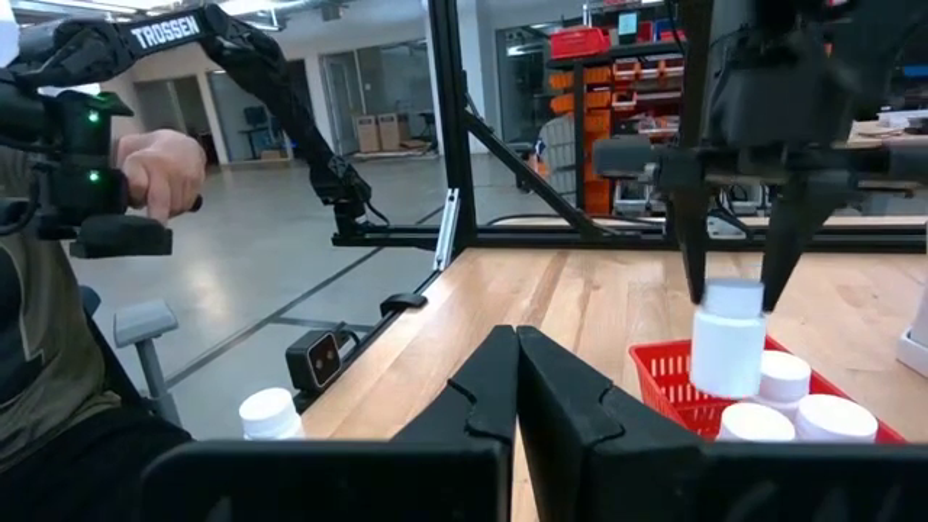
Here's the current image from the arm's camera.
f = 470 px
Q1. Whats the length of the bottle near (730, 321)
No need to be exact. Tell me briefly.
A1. Roughly 0.07 m.

